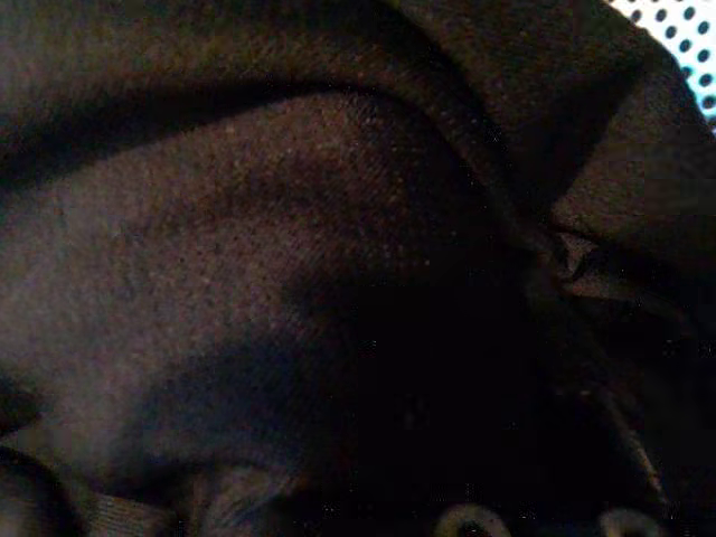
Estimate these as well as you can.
Let me know the depth of the point at <285, 380>. Answer: 58 mm.
